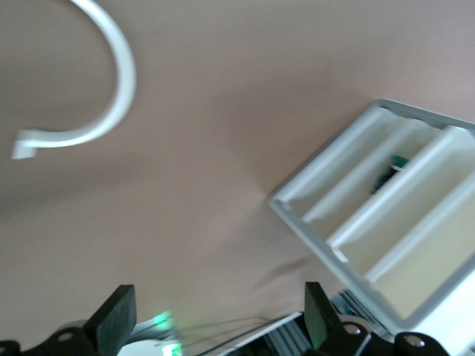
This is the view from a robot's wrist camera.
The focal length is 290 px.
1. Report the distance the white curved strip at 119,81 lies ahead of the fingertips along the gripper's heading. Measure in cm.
About 18 cm.
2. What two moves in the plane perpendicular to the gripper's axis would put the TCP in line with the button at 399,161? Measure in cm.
Right: 28 cm, up: 7 cm.
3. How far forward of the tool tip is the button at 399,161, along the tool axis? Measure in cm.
About 32 cm.
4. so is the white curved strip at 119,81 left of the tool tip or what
Yes.
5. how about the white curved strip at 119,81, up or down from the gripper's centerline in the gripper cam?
Up.
